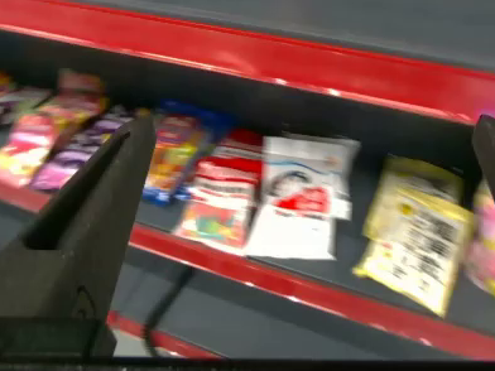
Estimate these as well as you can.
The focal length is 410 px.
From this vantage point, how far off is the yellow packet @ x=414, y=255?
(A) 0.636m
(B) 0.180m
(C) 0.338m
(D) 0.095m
A
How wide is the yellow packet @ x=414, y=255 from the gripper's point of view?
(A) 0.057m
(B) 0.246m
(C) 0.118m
C
